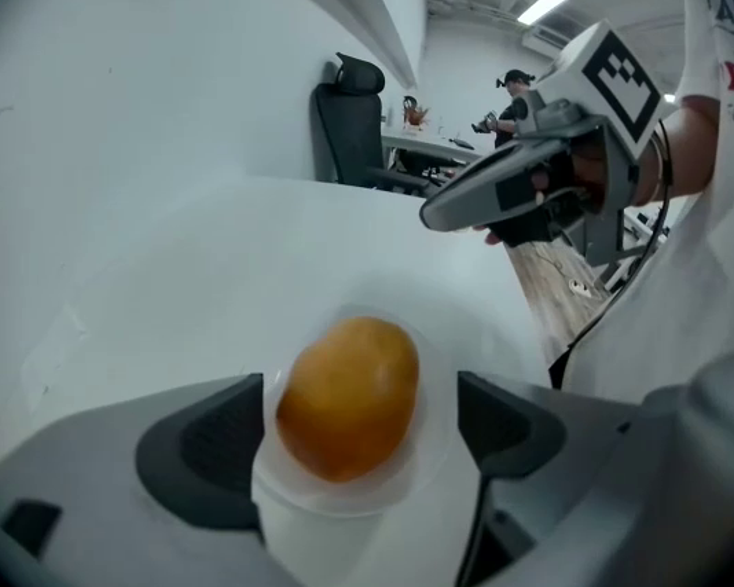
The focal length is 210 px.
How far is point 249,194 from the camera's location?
0.36m

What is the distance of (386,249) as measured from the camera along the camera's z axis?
271mm

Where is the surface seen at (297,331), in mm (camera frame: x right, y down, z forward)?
(-63, 36, 183)

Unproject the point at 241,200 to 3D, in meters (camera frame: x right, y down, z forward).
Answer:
(-0.247, -0.179, 0.345)

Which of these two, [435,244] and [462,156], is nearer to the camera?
[435,244]

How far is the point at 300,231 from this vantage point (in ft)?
0.94

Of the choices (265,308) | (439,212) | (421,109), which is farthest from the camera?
(421,109)

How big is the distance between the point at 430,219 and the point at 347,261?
0.14m

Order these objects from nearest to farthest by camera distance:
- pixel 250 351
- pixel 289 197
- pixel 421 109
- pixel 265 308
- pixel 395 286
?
pixel 250 351, pixel 265 308, pixel 395 286, pixel 289 197, pixel 421 109

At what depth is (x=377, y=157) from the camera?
3.247ft

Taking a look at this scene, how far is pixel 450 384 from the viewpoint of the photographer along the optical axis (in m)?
0.16

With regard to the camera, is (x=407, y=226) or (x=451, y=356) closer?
(x=451, y=356)

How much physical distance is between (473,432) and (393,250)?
0.23 meters

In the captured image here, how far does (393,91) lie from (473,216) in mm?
2790

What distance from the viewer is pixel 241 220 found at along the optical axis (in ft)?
0.97

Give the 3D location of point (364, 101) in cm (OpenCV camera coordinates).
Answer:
(-1.3, -92.2, 75.8)

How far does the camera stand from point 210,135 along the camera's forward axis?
0.30 m

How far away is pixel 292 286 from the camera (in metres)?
0.22

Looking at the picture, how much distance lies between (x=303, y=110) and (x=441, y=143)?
98.1 cm

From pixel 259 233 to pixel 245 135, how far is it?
1.152 ft

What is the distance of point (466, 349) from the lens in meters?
0.18

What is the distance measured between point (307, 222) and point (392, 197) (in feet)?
0.60

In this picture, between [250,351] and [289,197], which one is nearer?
[250,351]
